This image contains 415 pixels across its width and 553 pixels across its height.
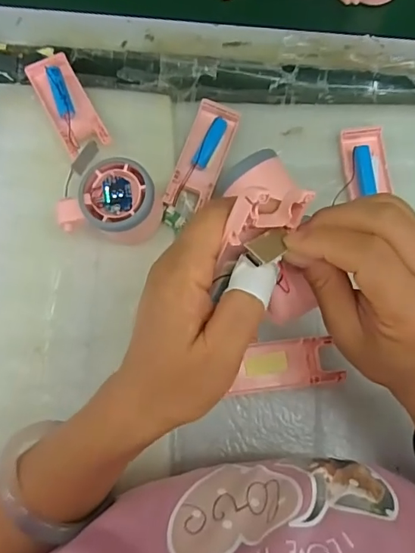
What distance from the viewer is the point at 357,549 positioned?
0.244 m

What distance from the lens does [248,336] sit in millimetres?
223

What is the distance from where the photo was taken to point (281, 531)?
0.819 ft

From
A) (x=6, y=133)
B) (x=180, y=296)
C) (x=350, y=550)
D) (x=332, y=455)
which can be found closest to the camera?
(x=180, y=296)

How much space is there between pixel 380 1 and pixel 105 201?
33.8 cm

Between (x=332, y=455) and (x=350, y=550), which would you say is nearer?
(x=350, y=550)

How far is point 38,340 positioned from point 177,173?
181mm

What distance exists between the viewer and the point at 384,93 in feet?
1.422

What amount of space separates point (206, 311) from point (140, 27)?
13.82 inches

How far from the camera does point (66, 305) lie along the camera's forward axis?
0.400 meters

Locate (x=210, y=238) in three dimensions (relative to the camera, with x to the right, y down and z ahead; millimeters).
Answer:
(2, -18, 229)

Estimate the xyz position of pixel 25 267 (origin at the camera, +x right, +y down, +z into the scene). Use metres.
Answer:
(-0.154, -0.008, 0.402)

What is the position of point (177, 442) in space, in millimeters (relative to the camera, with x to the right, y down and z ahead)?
(-24, 132, 385)

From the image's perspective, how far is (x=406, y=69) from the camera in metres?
0.431

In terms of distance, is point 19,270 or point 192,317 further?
point 19,270

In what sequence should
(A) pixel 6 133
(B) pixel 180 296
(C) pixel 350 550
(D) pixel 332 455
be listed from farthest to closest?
(A) pixel 6 133
(D) pixel 332 455
(C) pixel 350 550
(B) pixel 180 296

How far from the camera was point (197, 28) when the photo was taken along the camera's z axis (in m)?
0.453

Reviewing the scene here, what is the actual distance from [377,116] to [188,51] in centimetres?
19.2

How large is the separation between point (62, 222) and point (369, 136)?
0.917 ft

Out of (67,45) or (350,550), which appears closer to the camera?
(350,550)

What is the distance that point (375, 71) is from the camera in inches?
17.08

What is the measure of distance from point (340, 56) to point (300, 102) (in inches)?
2.26

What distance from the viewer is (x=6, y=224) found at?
1.345ft
